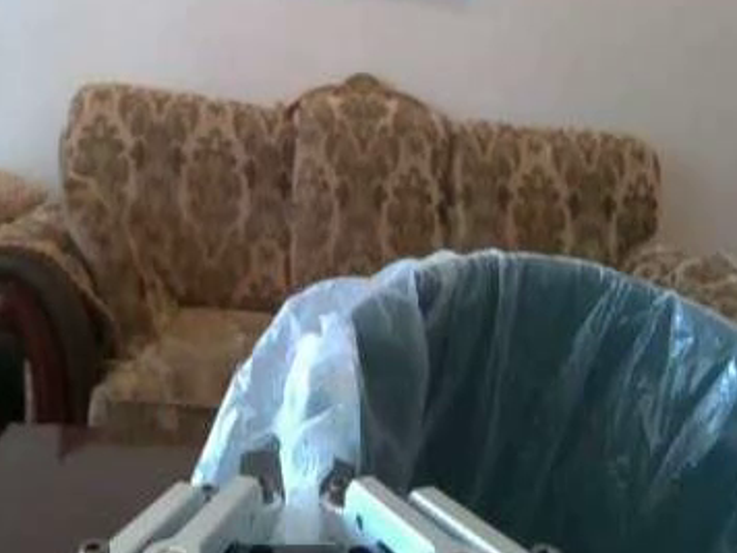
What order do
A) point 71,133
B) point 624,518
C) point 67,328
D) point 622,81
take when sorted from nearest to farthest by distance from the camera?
point 624,518, point 67,328, point 71,133, point 622,81

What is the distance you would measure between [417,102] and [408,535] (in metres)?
2.328

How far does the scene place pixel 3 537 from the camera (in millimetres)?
829

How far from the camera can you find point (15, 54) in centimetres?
221.1

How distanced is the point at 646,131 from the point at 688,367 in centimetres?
274.2

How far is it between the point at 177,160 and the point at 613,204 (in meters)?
1.489

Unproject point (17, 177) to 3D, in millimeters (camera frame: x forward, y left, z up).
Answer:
(2047, 1144, 243)

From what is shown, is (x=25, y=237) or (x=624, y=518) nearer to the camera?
(x=624, y=518)

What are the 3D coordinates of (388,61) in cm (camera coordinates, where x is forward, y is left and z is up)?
(255.2, -6.4, 60.6)

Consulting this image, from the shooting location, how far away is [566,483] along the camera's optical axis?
1.018 ft

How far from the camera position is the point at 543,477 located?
31.3cm

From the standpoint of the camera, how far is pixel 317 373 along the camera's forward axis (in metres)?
0.236

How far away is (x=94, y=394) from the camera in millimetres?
1542

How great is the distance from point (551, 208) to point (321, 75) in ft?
2.883

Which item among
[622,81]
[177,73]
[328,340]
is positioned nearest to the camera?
[328,340]

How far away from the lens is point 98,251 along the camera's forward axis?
1.648 m

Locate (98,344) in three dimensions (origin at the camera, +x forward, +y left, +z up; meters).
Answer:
(1.616, 0.678, -0.130)

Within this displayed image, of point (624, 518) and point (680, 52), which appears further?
point (680, 52)

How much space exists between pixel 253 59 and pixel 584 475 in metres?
2.280

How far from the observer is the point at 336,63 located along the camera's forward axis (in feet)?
8.218

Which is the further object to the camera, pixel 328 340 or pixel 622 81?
pixel 622 81

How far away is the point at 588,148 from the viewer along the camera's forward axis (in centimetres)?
247.3

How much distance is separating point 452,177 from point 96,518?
5.486 feet
